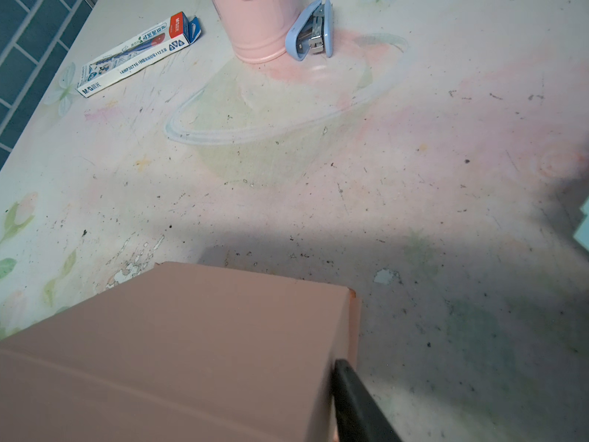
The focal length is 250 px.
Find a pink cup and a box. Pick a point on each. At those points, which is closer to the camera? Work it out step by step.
Pink cup: at (256, 22), depth: about 25.6 cm
Box: at (170, 36), depth: about 34.0 cm
Compare the depths: 25.6 < 34.0
Closer to the camera: pink cup
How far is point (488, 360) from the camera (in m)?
0.154
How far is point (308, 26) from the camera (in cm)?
26.0
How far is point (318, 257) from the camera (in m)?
0.204
